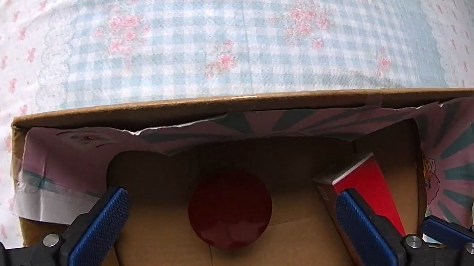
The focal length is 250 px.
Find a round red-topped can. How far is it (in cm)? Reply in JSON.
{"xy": [230, 210], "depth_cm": 14.1}
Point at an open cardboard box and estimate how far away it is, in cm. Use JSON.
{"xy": [234, 102], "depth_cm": 9.3}
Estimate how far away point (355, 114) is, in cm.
11.9
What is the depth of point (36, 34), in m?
0.183
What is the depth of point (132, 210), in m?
0.167
